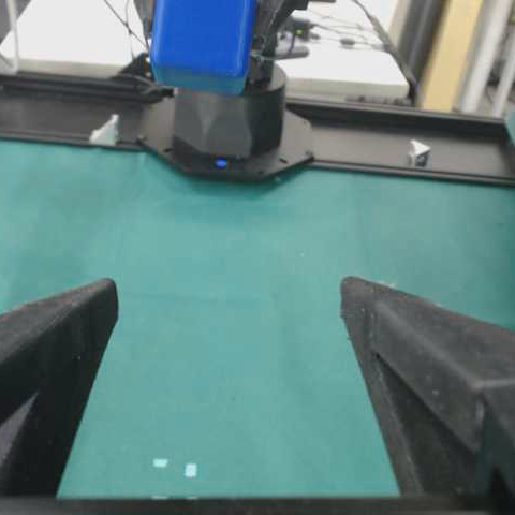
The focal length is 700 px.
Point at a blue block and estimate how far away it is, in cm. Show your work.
Pixel: (202, 37)
Edges: (153, 39), (250, 48)
Size in pixels = sqrt((250 - 153)**2 + (48 - 39)**2) = 97 px
Physical size ~ 3.9 cm
Distance from the camera = focal length * physical size / size in pixels = 700 * 3.9 / 97 = 28.1 cm
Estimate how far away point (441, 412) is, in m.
0.107
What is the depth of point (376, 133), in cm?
83.7
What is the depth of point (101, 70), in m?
0.956
